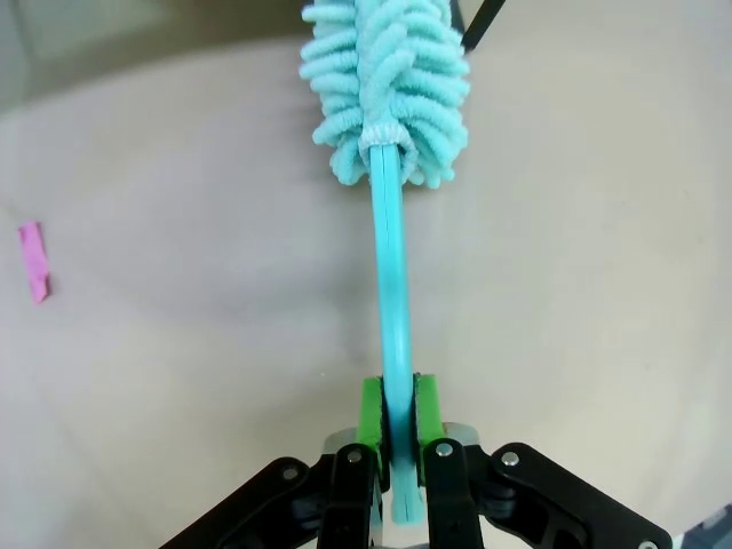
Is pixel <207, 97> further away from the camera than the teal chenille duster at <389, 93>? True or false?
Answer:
true
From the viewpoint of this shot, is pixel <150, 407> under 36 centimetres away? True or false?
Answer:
true
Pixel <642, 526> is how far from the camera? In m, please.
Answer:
0.066 metres or so.
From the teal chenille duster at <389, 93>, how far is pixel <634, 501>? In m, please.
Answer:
About 0.324 metres apart.
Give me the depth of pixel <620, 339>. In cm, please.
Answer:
23.9 centimetres from the camera.
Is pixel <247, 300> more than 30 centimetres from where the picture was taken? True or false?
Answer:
false
